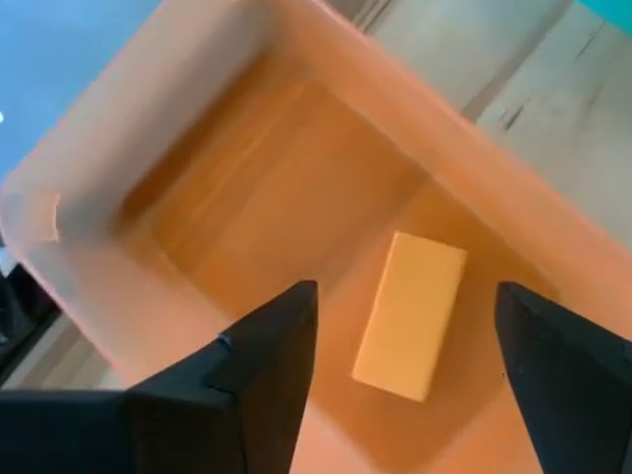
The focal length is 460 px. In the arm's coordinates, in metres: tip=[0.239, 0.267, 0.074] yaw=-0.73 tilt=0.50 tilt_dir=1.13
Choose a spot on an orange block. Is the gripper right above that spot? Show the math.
Orange block: pixel (409, 314)
Spot straight below the gripper: (427, 298)
Gap right in the picture ≈ -0.006 m
Gap up in the picture ≈ -0.007 m
Picture right, in the arm's axes = (cos(yaw), sin(yaw)) = (cos(-0.73), sin(-0.73)) = (0.745, -0.667)
Picture up, in the arm's axes = (-sin(yaw), cos(yaw)) = (0.667, 0.745)
Move = gap right * picture right + gap up * picture up = -0.006 * (0.745, -0.667) + (-0.007) * (0.667, 0.745) = (-0.009, -0.001) m
Target = tip + move = (0.239, 0.267) + (-0.009, -0.001) = (0.230, 0.266) m
Length of the move = sqrt((-0.009)^2 + (-0.001)^2) = 0.009 m
Lined up (within 0.02 m)? 0.009 < 0.02, so yes
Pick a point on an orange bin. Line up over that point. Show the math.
Orange bin: pixel (132, 152)
Spot straight below the gripper: (427, 298)
Gap right in the picture ≈ -0.119 m
Gap up in the picture ≈ 0.059 m
Picture right, in the arm's axes = (cos(yaw), sin(yaw)) = (cos(-0.73), sin(-0.73)) = (0.745, -0.667)
Picture up, in the arm's axes = (-sin(yaw), cos(yaw)) = (0.667, 0.745)
Move = gap right * picture right + gap up * picture up = -0.119 * (0.745, -0.667) + 0.059 * (0.667, 0.745) = (-0.049, 0.123) m
Target = tip + move = (0.239, 0.267) + (-0.049, 0.123) = (0.190, 0.390) m
Length of the move = sqrt((-0.049)^2 + 0.123^2) = 0.132 m
Lined up already (within 0.02 m)? 0.132 >= 0.02, so no
